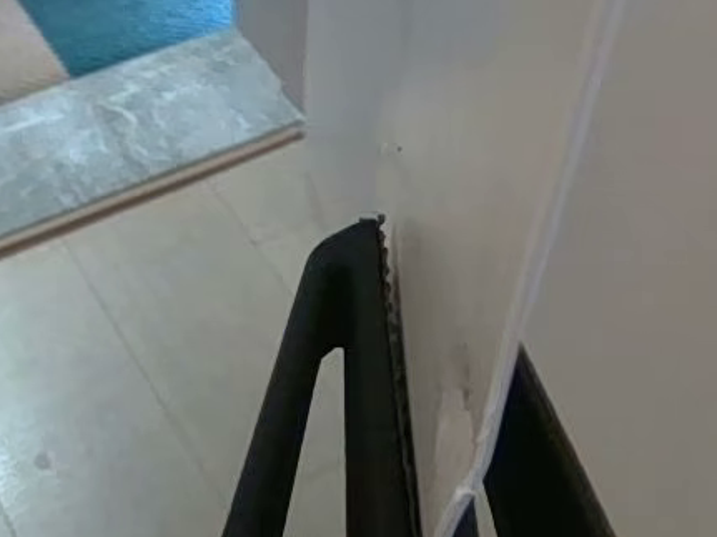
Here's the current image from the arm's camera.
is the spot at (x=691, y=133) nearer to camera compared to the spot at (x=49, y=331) Yes
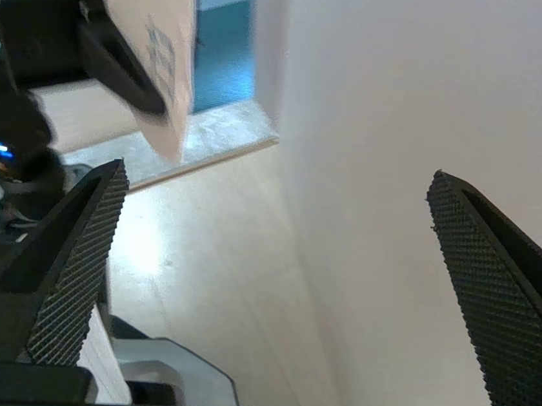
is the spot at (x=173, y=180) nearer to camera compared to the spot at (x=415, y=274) No
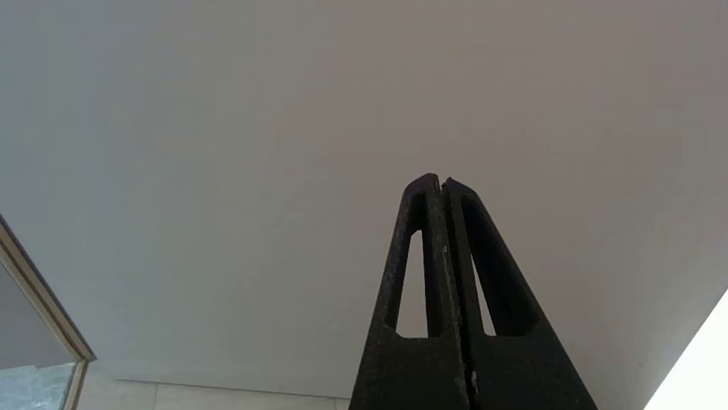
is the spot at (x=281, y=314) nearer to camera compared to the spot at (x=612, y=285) No
